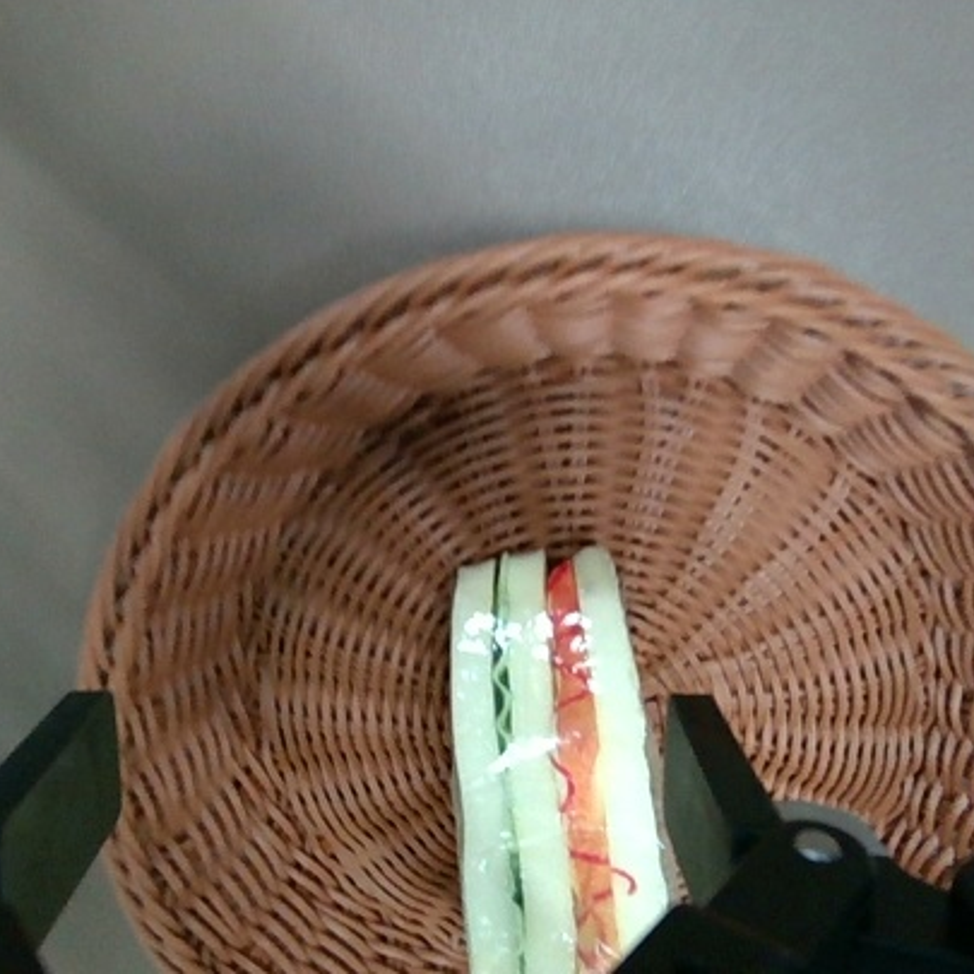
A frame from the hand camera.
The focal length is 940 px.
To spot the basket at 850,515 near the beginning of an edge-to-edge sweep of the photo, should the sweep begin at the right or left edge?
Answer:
right
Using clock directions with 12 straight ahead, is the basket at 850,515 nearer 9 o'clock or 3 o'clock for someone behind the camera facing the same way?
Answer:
3 o'clock
